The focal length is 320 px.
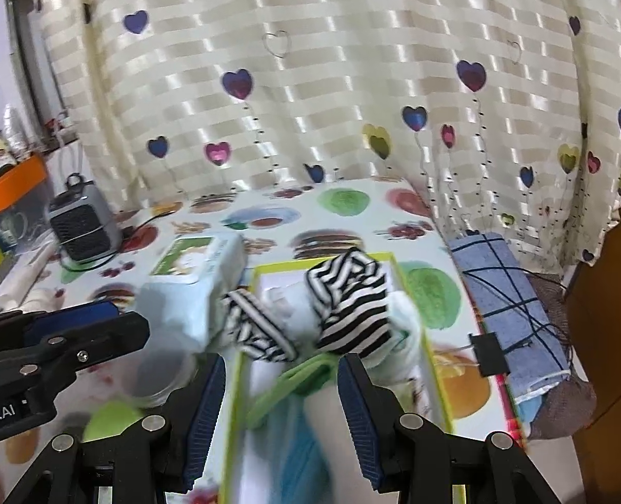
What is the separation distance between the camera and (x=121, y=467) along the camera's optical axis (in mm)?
50

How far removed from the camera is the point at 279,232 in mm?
462

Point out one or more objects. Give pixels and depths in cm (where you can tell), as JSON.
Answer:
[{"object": "blue checked cloth", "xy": [503, 313], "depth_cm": 50.2}, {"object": "green cloth", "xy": [290, 384], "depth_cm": 18.4}, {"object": "white roll", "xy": [353, 466]}]

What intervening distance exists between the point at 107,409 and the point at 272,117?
55.0cm

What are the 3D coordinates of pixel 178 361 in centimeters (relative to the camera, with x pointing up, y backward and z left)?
(-8.0, -20.9, 9.7)

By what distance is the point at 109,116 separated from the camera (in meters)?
0.515

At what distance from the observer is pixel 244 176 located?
2.038 ft

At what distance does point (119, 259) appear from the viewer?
452 millimetres

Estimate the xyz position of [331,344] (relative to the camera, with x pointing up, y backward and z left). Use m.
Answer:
(-0.062, -0.207, -0.014)

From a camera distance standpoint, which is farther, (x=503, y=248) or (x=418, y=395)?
(x=503, y=248)

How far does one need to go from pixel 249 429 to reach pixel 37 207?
2.735ft

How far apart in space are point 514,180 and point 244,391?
26.28 inches

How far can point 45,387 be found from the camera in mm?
68

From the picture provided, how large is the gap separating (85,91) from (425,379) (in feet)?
2.313

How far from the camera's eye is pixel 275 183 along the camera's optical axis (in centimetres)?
64.1

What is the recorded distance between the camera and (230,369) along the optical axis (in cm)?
26.9

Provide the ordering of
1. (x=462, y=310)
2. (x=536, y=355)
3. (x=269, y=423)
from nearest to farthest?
(x=269, y=423) → (x=462, y=310) → (x=536, y=355)

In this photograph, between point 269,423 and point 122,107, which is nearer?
point 269,423
